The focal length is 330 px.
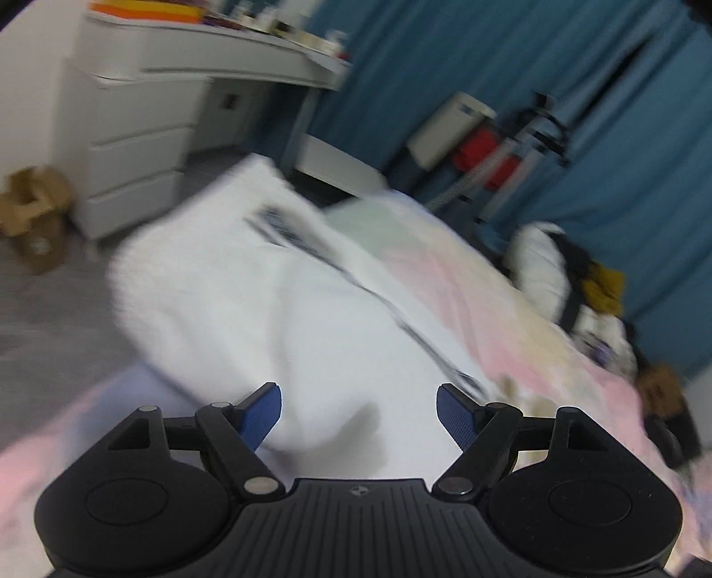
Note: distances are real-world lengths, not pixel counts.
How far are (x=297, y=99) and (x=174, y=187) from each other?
101.4cm

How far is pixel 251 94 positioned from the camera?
1.550 m

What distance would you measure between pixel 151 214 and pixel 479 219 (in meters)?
1.394

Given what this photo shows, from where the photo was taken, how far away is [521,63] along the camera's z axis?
3.792ft

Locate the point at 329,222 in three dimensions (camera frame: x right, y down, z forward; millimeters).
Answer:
(-49, -134, 499)

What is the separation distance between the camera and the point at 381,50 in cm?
136.9

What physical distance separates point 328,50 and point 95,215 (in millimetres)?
1338

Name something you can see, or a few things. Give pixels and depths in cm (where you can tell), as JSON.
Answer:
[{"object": "cardboard box", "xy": [36, 214]}, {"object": "white dresser", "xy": [134, 134], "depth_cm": 70.2}]

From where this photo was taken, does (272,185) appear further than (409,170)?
No

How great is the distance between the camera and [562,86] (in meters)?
1.139

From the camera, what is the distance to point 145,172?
850 mm

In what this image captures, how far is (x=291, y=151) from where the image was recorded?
5.821ft

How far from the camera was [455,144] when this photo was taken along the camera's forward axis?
110.8cm

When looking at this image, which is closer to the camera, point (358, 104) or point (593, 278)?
point (593, 278)

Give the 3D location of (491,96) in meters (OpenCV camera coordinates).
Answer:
(0.643, -1.063, 1.315)

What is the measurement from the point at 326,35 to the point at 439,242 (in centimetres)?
152.1

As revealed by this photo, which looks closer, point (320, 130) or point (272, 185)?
point (272, 185)

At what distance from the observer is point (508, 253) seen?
1438mm
